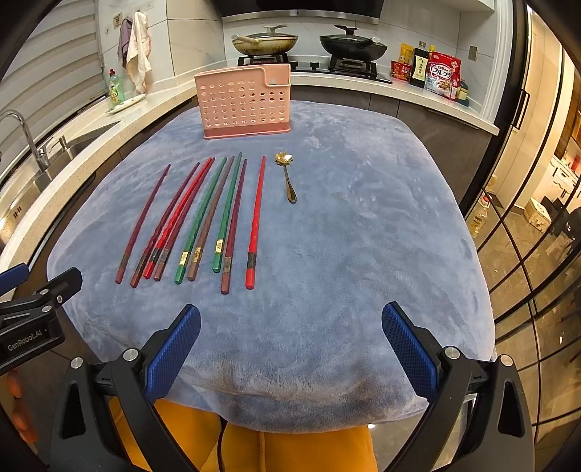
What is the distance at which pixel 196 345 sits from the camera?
17.4 cm

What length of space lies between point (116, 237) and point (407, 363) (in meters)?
0.35

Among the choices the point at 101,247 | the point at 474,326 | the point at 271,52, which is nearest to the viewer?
the point at 474,326

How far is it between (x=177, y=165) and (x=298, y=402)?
1.319 feet

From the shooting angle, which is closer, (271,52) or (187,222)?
(187,222)

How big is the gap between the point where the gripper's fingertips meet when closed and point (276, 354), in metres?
0.07

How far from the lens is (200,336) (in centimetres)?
18.0

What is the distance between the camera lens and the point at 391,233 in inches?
10.21

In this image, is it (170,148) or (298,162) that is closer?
(298,162)

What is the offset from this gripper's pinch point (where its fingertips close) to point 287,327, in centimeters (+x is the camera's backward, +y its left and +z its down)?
(-6.0, 0.5, 3.7)

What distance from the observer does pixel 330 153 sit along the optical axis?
0.37 m

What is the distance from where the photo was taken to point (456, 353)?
6.2 centimetres

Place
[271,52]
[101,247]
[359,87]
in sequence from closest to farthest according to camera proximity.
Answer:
[101,247] < [359,87] < [271,52]

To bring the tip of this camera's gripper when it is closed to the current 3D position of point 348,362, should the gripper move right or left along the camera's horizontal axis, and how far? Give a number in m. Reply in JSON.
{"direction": "right", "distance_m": 0.046}

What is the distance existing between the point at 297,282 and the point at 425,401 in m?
0.17

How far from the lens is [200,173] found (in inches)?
12.90

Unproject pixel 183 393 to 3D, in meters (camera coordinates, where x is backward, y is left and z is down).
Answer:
(-0.146, 0.093, 0.129)

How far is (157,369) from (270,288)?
0.15 meters

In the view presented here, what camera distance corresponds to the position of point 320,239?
25.3cm

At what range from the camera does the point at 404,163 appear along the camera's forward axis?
0.37m

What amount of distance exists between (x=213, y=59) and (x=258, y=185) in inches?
47.29

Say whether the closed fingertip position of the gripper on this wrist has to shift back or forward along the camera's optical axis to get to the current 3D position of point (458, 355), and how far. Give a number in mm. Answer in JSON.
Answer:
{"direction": "back", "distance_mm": 69}

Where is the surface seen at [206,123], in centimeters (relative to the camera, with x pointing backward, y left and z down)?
(-39.1, 17.5, -24.7)

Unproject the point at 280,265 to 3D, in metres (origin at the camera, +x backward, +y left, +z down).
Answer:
(-0.231, 0.012, 0.022)

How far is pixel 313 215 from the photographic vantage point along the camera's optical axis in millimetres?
276

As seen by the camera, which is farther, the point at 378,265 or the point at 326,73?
the point at 326,73

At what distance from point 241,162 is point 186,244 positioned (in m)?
0.18
